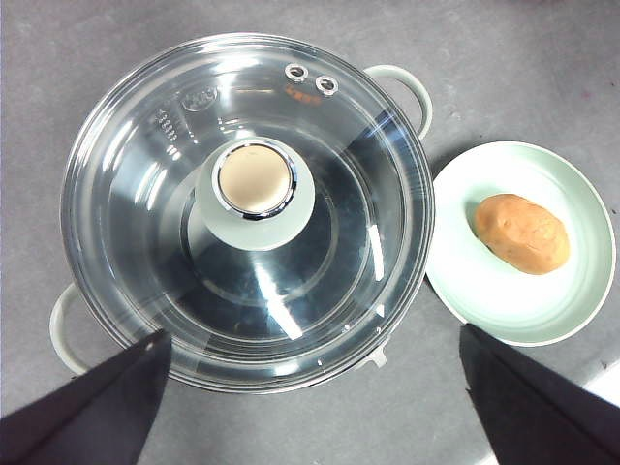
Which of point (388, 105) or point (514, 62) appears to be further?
point (514, 62)

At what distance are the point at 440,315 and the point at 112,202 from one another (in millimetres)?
312

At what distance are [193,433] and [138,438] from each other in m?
0.324

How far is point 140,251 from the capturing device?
1.102 ft

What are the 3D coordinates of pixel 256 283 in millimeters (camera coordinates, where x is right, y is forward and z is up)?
(-59, 392, -46)

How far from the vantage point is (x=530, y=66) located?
505 mm

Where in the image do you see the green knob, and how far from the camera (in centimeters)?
(253, 192), 23.7 centimeters

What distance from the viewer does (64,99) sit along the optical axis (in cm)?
43.6

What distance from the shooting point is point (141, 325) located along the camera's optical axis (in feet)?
0.914

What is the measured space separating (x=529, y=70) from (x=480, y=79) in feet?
0.200

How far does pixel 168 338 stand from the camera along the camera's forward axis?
12.0 centimetres

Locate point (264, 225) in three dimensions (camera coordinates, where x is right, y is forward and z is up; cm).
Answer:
(-3.4, 25.6, 0.4)

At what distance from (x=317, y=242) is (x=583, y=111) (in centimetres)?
34.8

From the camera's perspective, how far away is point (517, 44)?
1.667 feet

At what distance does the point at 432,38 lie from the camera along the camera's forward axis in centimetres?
49.6

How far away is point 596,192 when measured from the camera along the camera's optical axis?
46.3cm

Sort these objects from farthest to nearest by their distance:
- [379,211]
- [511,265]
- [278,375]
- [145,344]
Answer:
[511,265]
[379,211]
[278,375]
[145,344]

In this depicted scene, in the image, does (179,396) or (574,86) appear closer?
(179,396)
